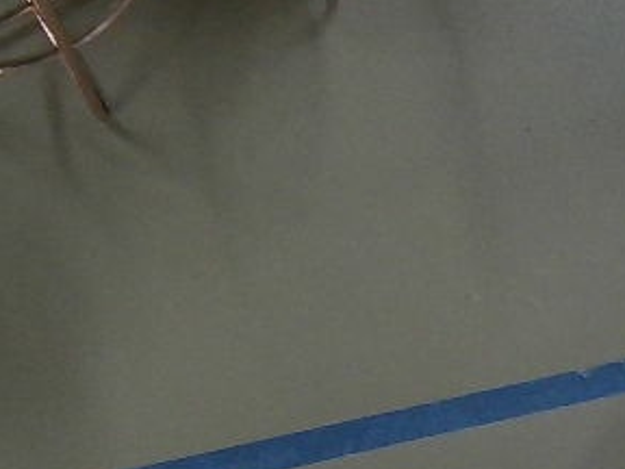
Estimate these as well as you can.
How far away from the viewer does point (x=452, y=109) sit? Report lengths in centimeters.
32.4 centimeters.
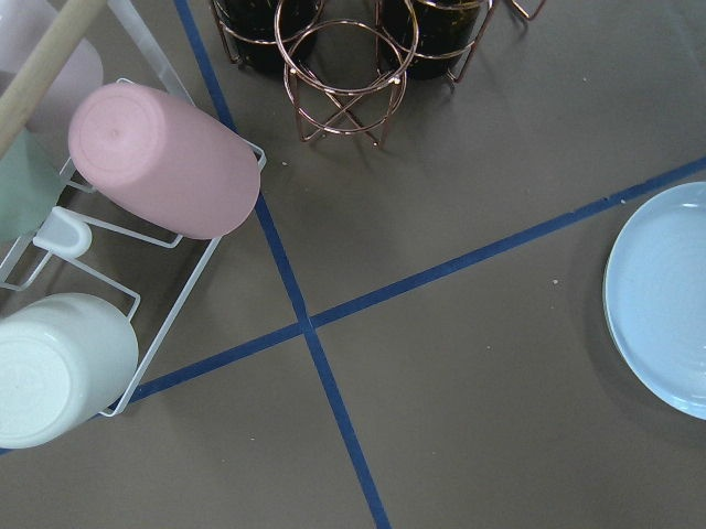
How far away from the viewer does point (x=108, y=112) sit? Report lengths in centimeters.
25.2 centimeters.
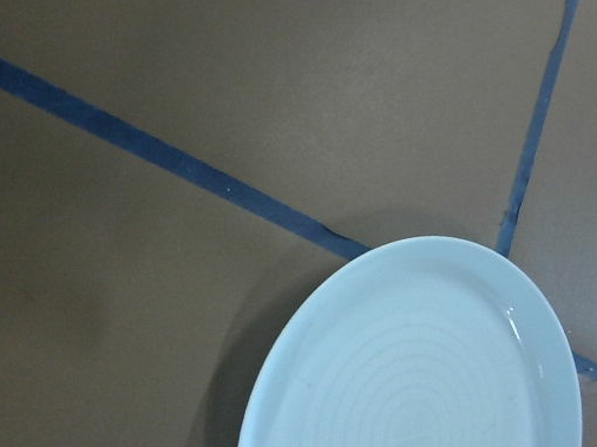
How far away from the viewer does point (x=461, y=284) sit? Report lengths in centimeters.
26.3 centimeters.
